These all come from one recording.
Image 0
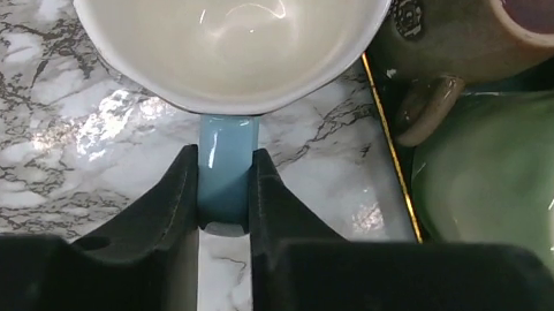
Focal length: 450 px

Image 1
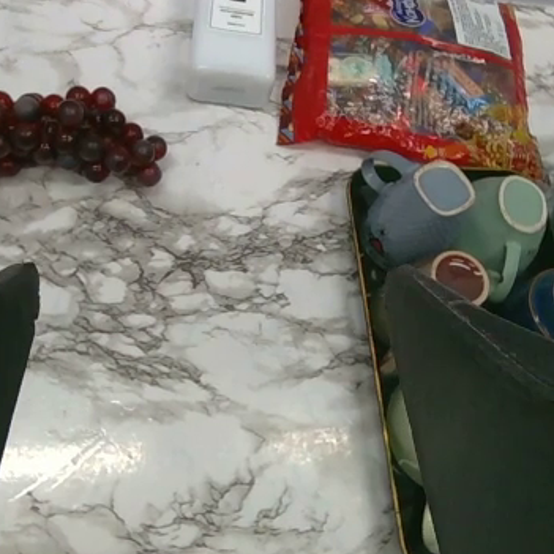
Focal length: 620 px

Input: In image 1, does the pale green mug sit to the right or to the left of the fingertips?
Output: Right
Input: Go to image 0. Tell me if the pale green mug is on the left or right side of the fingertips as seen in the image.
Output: Right
